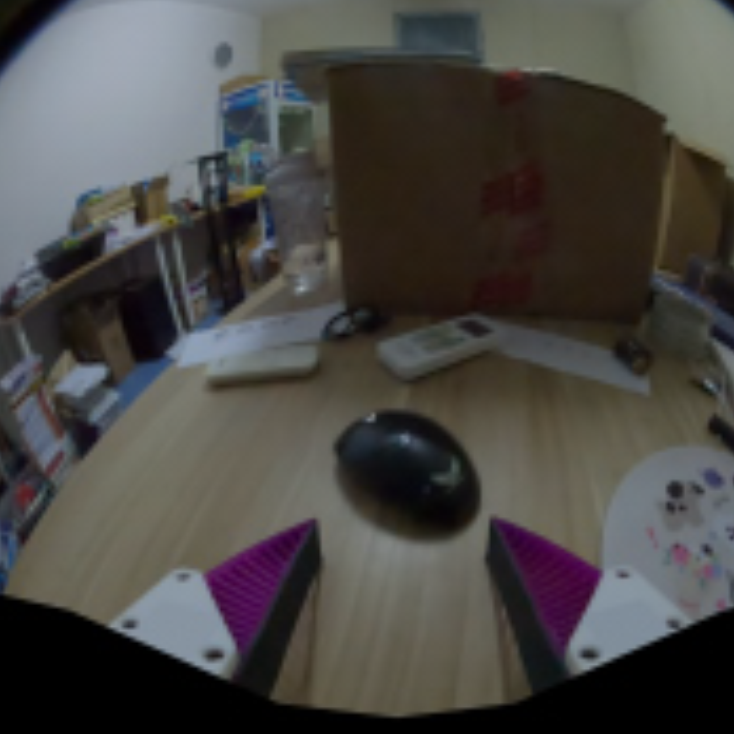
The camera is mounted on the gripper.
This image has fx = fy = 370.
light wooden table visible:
yes
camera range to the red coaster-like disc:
red coaster-like disc not visible
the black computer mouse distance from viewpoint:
21.2 cm
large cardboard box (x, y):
(495,187)
